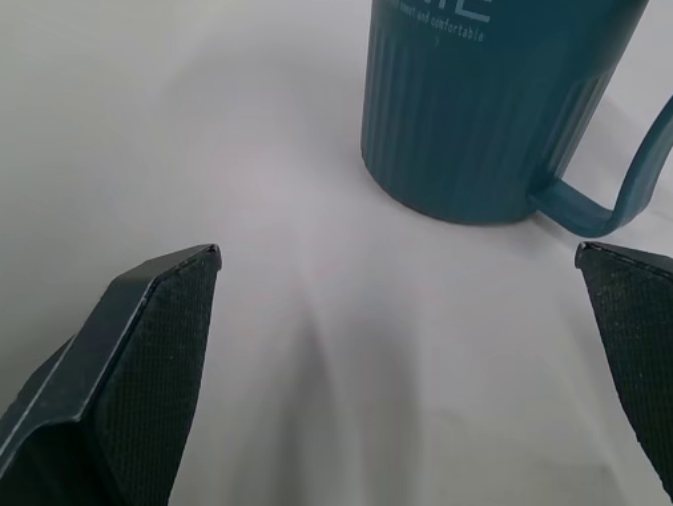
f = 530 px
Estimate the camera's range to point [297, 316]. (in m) Looks like 0.141 m.
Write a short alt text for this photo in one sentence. A teal mug with ribbed sides stands on a pale surface beyond the open black jaws of a gripper.
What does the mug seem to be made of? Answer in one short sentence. The mug seems to be made of plastic.
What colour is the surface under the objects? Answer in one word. White
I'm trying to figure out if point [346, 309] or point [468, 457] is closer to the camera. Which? It's point [468, 457].
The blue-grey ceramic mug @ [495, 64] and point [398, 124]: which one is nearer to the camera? Going with the blue-grey ceramic mug @ [495, 64].
